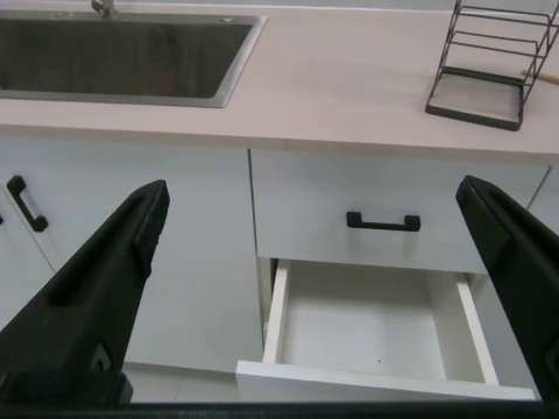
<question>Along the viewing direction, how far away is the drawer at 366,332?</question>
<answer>The depth is 708 millimeters.</answer>
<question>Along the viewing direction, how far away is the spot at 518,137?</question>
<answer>The depth is 457 millimeters.</answer>
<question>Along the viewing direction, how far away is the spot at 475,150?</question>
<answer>The depth is 439 millimeters.</answer>
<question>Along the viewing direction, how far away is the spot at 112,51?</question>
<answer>The depth is 874 millimeters.</answer>
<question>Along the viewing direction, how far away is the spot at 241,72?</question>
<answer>The depth is 607 millimeters.</answer>
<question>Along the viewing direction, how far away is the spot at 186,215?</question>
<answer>The depth is 576 millimeters.</answer>
